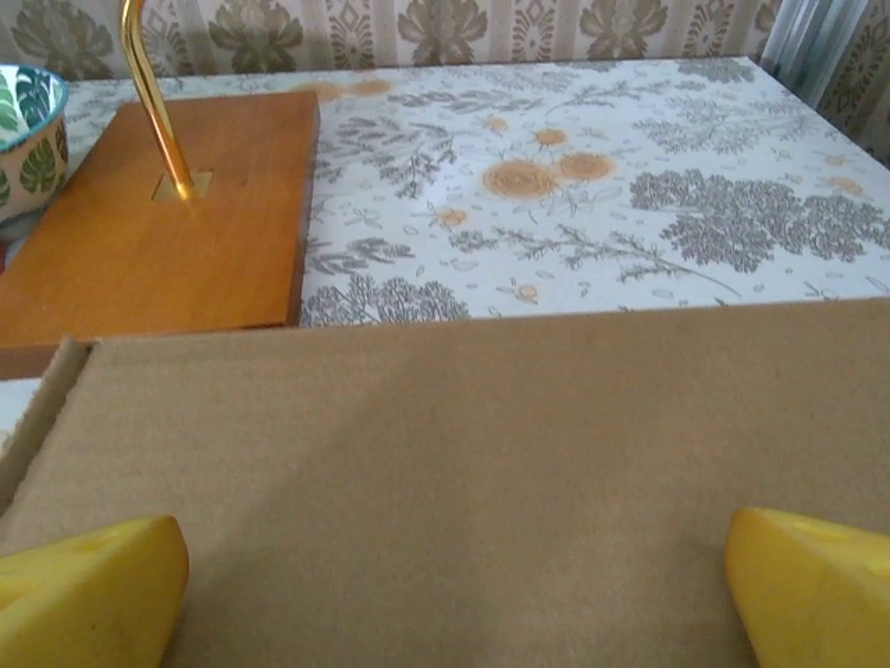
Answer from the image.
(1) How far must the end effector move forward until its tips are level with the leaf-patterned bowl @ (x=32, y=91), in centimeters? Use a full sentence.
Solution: Along the tool axis, the leaf-patterned bowl @ (x=32, y=91) sits beyond the tool tip by 24 cm.
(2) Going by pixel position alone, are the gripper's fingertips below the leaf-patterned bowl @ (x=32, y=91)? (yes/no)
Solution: Yes.
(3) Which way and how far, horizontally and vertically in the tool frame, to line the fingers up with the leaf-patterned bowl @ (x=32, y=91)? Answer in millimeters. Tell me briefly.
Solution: Go 214 mm left and 68 mm up.
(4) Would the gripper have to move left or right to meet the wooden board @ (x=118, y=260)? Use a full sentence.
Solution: For alignment with the wooden board @ (x=118, y=260), the direction of travel is left.
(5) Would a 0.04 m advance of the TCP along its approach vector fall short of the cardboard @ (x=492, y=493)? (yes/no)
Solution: no
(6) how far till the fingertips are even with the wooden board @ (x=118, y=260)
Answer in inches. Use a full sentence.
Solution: In the gripper's forward direction, the gap from the tips to the wooden board @ (x=118, y=260) measures 6 in.
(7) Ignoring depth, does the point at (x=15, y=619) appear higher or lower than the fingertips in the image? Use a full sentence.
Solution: In the image, the point at (x=15, y=619) appears lower than the fingertips.
